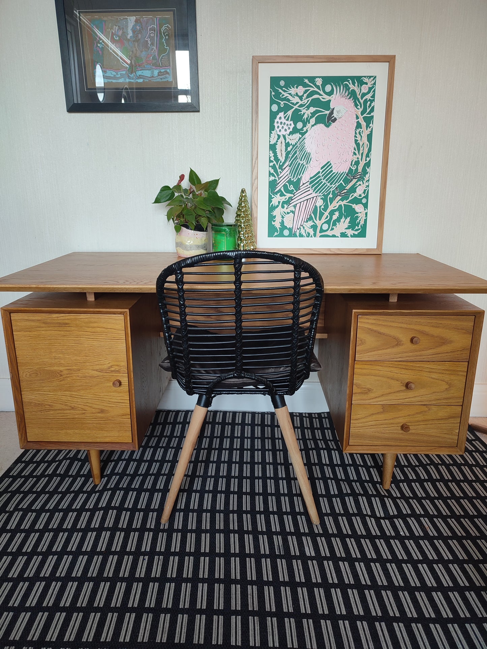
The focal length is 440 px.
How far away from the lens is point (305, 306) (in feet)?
3.78

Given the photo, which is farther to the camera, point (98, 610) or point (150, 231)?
point (150, 231)

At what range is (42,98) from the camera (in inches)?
66.3

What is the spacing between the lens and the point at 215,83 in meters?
1.65

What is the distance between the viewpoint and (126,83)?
65.1 inches

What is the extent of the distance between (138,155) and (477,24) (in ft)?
4.33

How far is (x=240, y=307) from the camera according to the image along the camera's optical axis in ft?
3.60

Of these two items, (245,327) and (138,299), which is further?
(138,299)

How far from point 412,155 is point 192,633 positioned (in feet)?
5.60

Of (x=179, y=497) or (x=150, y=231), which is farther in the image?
(x=150, y=231)

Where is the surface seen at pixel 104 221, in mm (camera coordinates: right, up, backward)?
(-567, 420, -1801)

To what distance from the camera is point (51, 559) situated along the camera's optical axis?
4.03 feet

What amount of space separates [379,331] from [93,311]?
2.73 ft

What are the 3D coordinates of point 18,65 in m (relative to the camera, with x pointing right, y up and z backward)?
(-0.84, 0.97, -1.66)

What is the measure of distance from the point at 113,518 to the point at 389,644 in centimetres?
84

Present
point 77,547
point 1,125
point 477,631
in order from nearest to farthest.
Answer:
point 477,631 → point 77,547 → point 1,125

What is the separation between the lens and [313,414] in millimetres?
2008

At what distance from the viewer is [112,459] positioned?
66.5 inches

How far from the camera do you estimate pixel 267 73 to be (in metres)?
1.62

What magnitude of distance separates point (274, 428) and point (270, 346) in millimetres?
800

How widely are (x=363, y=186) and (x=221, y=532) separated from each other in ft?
4.39

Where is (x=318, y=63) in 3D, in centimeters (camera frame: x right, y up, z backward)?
(27, 95, -161)

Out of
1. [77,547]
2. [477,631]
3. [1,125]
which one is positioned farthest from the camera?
[1,125]
